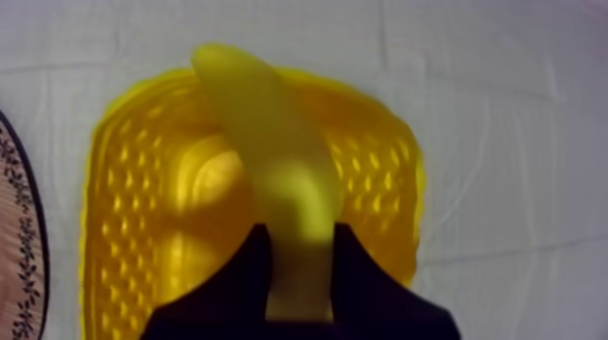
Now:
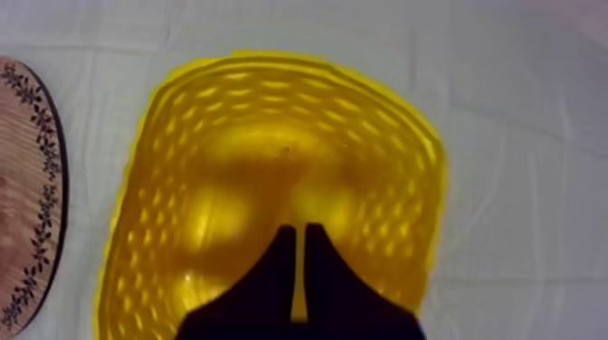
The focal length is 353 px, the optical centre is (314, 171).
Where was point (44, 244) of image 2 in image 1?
[32, 277]
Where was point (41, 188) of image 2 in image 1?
[17, 221]
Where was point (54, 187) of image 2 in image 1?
[30, 219]
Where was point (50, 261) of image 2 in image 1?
[40, 294]
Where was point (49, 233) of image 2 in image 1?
[34, 266]
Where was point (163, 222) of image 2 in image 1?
[137, 247]
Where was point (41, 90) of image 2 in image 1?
[1, 123]
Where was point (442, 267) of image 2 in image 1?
[429, 249]
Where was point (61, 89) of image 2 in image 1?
[20, 117]
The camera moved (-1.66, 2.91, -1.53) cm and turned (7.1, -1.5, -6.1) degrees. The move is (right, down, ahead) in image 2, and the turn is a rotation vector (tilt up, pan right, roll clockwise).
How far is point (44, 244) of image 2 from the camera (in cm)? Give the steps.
Match in image 1: (32, 277)
Lens distortion: too large to triangulate
Estimated depth ~ 22.9 cm
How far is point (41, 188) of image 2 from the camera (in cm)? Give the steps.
Match in image 1: (17, 221)
Lens distortion: too large to triangulate
Estimated depth ~ 23.5 cm
